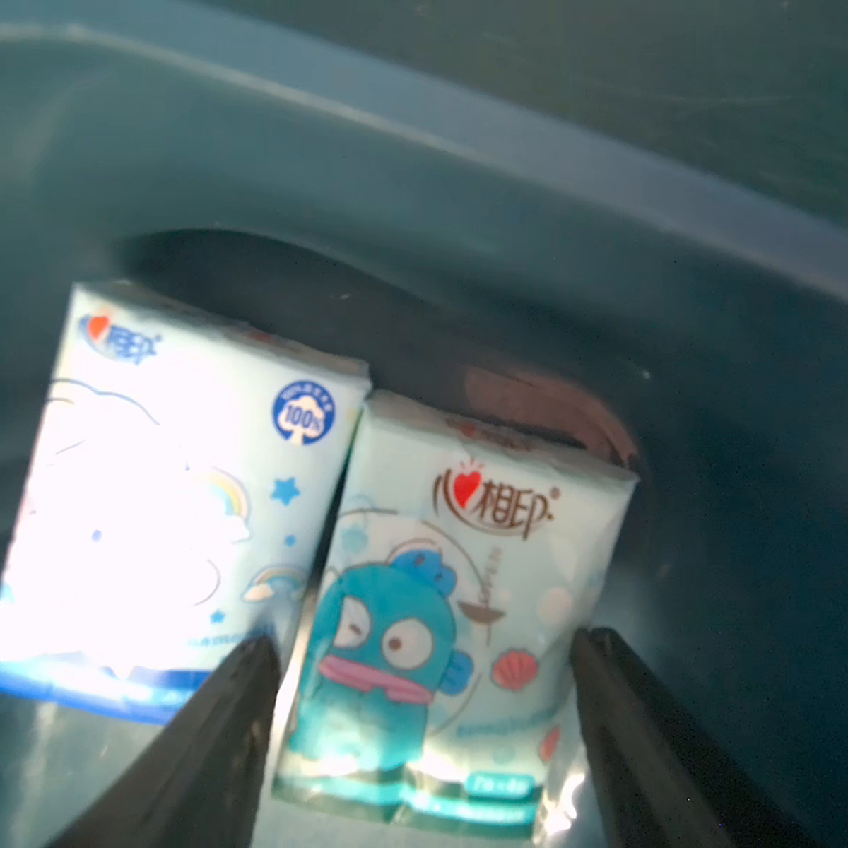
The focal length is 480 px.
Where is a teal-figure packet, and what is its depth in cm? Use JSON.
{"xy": [481, 516], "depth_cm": 8.5}
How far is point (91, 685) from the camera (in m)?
0.09
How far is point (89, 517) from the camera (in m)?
0.08
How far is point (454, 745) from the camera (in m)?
0.09
